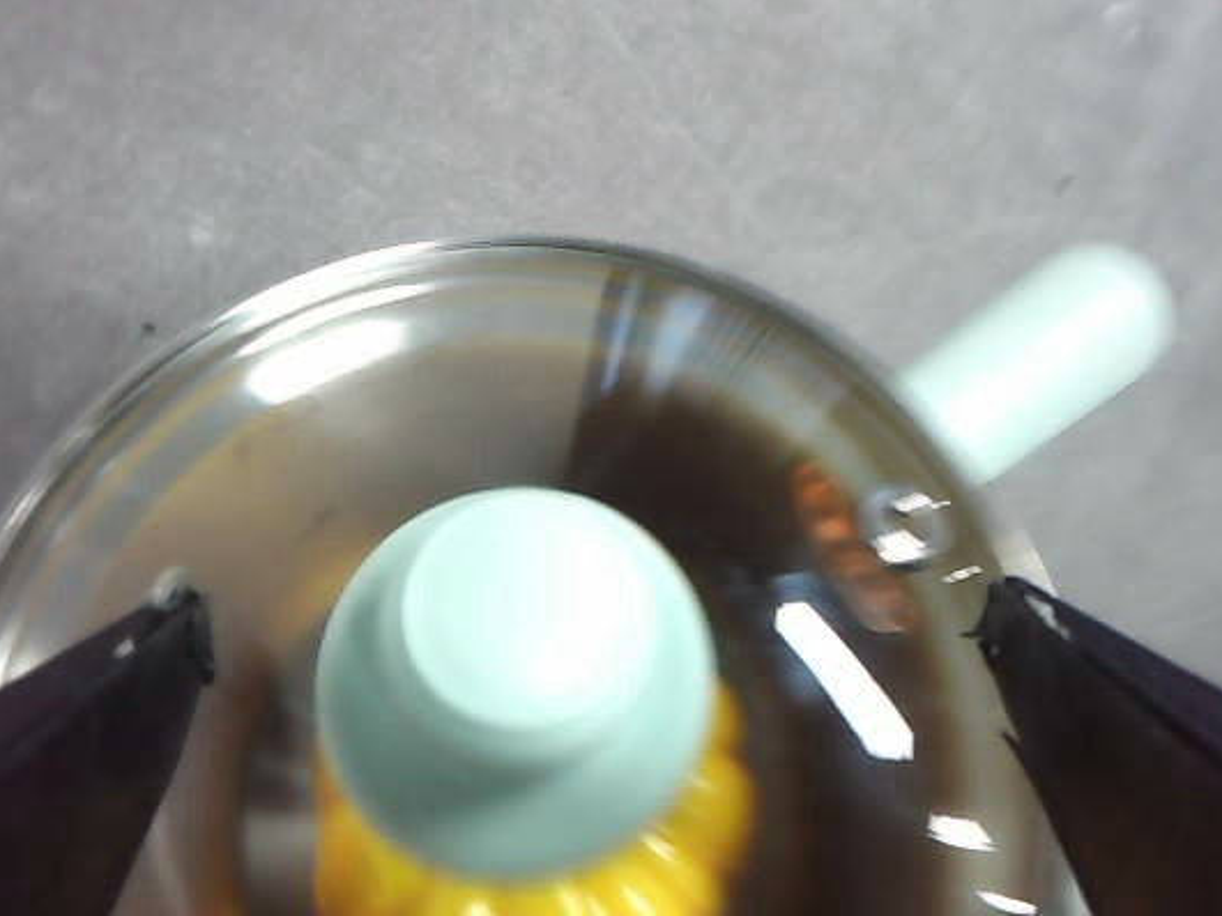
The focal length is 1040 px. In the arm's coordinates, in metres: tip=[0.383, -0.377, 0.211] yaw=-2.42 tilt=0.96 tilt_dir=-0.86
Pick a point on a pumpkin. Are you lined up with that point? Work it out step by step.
Pumpkin: at (698, 834)
Where the gripper would land if lowered straight down: (608, 615)
Error right in the picture ≈ 0.012 m
Error up in the picture ≈ -0.016 m
Picture right, in the arm's axes = (cos(yaw), sin(yaw)) = (cos(-2.42), sin(-2.42)) = (-0.751, -0.661)
Picture up, in the arm's axes = (-sin(yaw), cos(yaw)) = (0.661, -0.751)
Move = error right · picture right + error up · picture up = 0.012 · (-0.751, -0.661) + (-0.016) · (0.661, -0.751) = (-0.020, 0.004) m
Target = tip + move = (0.383, -0.377) + (-0.020, 0.004) = (0.363, -0.373) m
Length of the move = √((-0.020)² + 0.004²) = 0.02040 m
Lined up (within 0.02 m)? 0.02040 ≥ 0.02, so no
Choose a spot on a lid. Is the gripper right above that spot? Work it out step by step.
Lid: at (424, 390)
Where the gripper would land if lowered straight down: (608, 615)
Error right in the picture ≈ -0.030 m
Error up in the picture ≈ 0.052 m
Picture right, in the arm's axes = (cos(yaw), sin(yaw)) = (cos(-2.42), sin(-2.42)) = (-0.751, -0.661)
Picture up, in the arm's axes = (-sin(yaw), cos(yaw)) = (0.661, -0.751)
Move = error right · picture right + error up · picture up = -0.030 · (-0.751, -0.661) + 0.052 · (0.661, -0.751) = (0.057, -0.019) m
Target = tip + move = (0.383, -0.377) + (0.057, -0.019) = (0.440, -0.396) m
Length of the move = √(0.057² + (-0.019)²) = 0.060 m
Lined up (within 0.02 m)? 0.060 ≥ 0.02, so no
